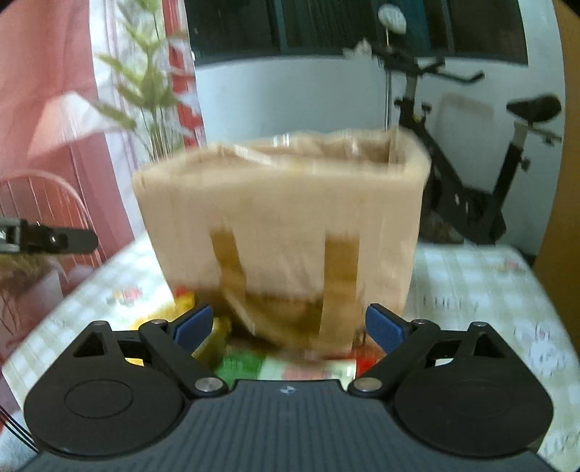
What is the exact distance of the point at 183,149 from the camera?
2.578ft

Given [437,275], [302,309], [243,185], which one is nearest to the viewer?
[243,185]

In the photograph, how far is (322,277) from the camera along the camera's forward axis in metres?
0.23

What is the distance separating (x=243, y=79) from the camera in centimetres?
106.4

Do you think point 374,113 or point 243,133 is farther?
point 374,113

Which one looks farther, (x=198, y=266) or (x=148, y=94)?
(x=148, y=94)

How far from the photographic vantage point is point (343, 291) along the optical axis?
0.23 meters

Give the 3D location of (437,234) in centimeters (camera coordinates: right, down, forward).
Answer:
(79.8, -3.3, 129.7)

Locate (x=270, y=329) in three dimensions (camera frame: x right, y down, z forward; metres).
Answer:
(-0.019, 0.095, 0.278)

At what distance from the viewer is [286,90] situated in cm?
117.9

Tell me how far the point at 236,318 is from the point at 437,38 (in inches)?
68.76

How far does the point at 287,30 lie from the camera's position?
3.803 ft

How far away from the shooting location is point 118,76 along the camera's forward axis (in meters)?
0.51

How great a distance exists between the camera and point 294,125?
4.178 ft

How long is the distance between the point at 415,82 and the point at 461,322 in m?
1.12

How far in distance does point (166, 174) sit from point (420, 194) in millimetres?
224

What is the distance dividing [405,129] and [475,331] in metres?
1.30

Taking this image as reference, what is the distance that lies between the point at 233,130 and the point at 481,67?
1227mm

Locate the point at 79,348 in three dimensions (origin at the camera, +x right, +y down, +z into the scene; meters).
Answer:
(-0.066, 0.034, 0.061)

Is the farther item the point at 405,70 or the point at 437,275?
the point at 405,70

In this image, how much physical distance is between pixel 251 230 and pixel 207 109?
3.416 ft

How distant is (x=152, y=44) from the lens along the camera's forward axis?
0.56 m

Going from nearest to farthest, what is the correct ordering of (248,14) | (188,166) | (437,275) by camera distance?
1. (188,166)
2. (437,275)
3. (248,14)
